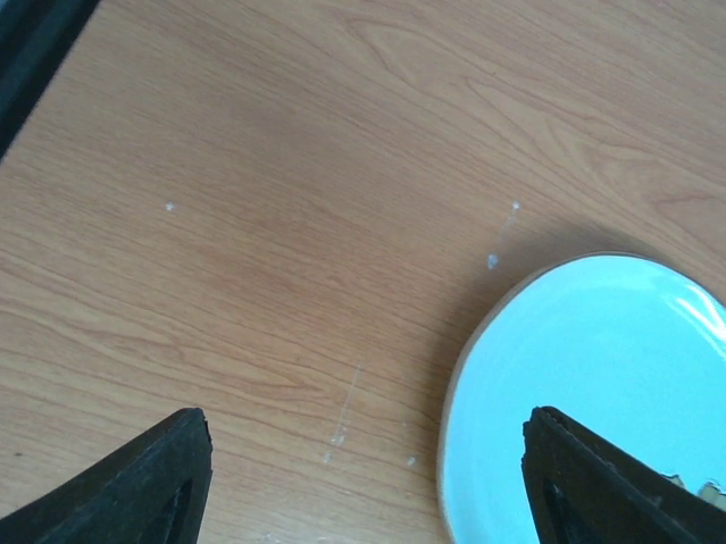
**Question:** Range to point (409,48) (centimetres)? Roughly is fine.
**Answer:** Roughly 24 centimetres.

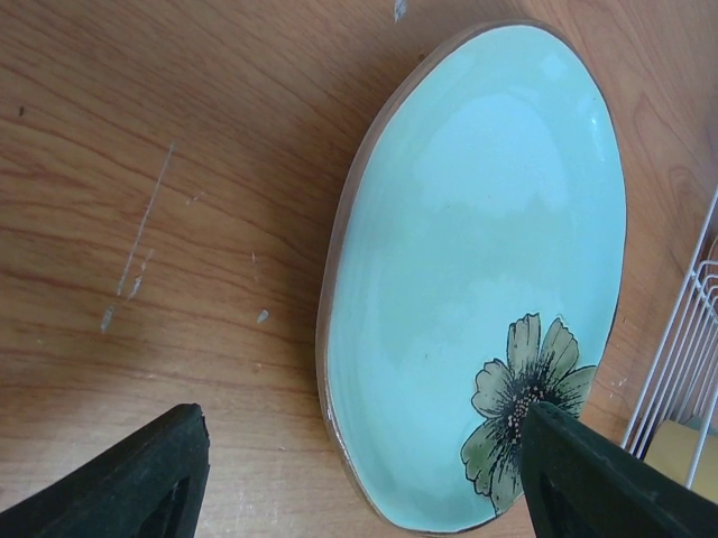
**Question:** Range to point (90,135) (centimetres)? Roughly is fine.
**Answer:** Roughly 9 centimetres.

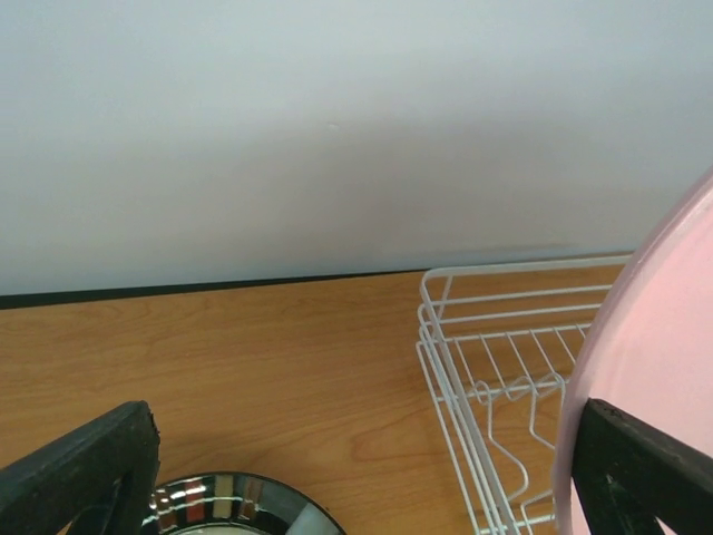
**Question:** Range to point (482,389) (centimetres)? Roughly is fine.
**Answer:** Roughly 44 centimetres.

